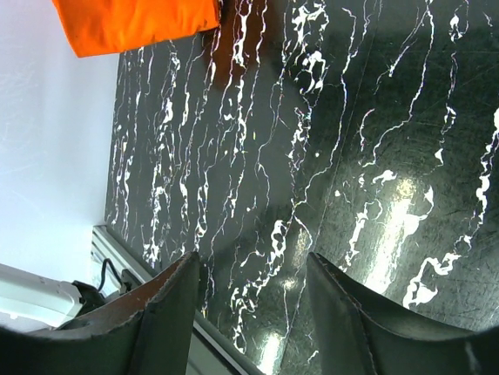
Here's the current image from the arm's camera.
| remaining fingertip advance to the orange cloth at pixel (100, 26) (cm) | 37 |
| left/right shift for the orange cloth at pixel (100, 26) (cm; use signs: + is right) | -19 |
